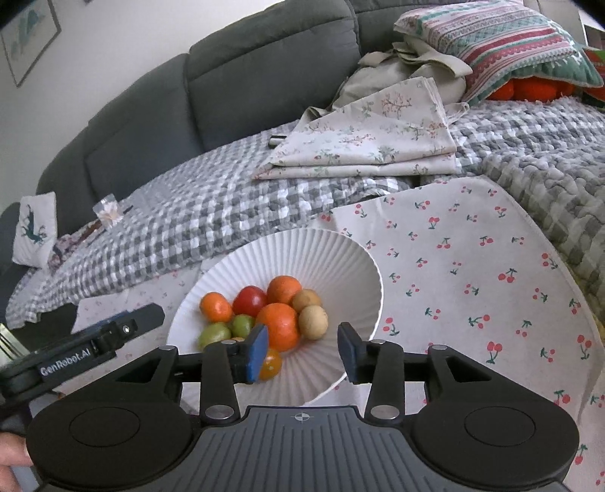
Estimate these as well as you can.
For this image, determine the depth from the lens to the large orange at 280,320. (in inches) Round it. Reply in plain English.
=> In camera coordinates, the large orange at 280,320 has a depth of 9 inches.
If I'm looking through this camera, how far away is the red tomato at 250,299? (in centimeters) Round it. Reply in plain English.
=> From the lens, the red tomato at 250,299 is about 26 centimeters away.
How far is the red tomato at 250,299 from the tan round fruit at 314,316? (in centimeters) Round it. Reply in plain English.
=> The distance from the red tomato at 250,299 to the tan round fruit at 314,316 is 7 centimeters.
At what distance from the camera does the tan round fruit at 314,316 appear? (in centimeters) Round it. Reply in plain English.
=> The distance between the lens and the tan round fruit at 314,316 is 22 centimeters.
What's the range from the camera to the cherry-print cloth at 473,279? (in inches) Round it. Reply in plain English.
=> The depth of the cherry-print cloth at 473,279 is 8 inches.
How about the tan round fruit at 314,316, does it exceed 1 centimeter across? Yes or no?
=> Yes
